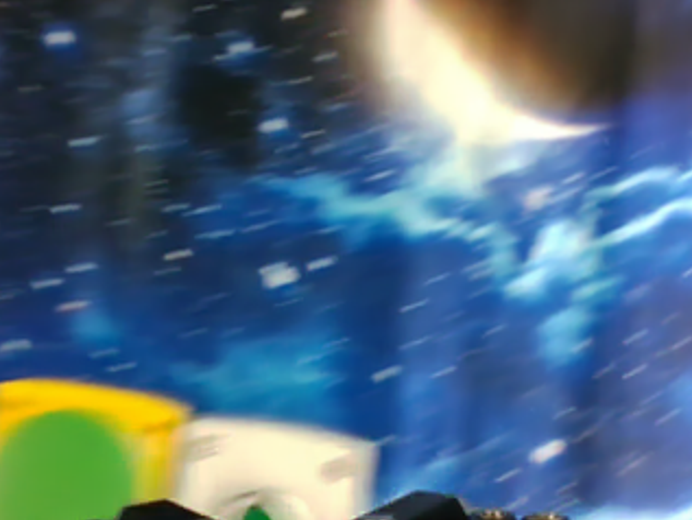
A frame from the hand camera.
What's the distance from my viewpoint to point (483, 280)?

17.9 in.

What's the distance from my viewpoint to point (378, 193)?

17.8 in.

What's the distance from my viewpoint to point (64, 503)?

13.3 in.

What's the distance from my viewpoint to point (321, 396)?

17.3 in.

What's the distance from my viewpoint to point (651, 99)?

18.7 in.

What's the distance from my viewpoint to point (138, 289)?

17.1 in.

